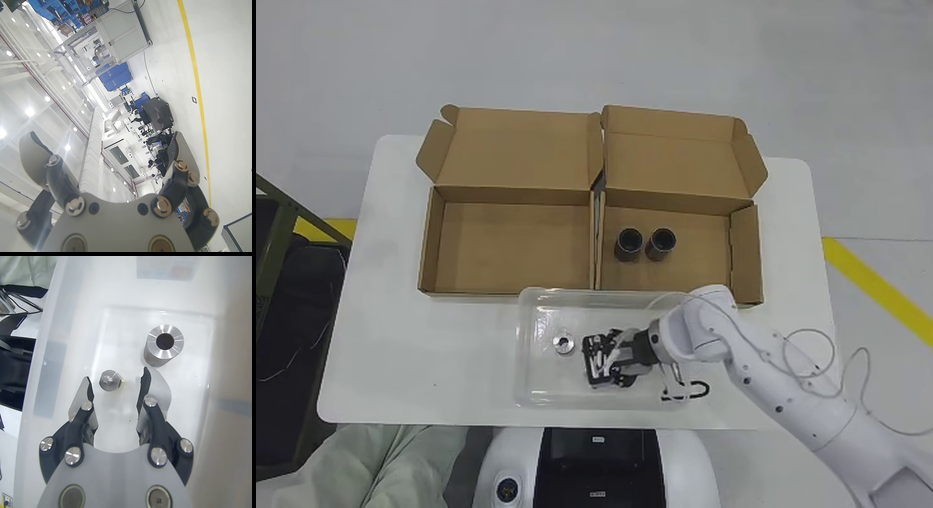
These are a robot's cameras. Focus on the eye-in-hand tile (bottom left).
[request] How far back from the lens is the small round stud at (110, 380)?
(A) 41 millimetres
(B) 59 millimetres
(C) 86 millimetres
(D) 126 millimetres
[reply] D
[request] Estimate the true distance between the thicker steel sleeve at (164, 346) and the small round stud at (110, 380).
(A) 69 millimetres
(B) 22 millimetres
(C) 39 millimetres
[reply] A
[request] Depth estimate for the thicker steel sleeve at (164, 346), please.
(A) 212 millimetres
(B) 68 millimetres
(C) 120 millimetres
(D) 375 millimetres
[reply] C
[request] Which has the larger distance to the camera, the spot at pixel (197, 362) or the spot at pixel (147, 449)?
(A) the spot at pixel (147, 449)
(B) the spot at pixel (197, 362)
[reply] B
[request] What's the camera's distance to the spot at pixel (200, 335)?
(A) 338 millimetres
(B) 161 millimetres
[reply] B
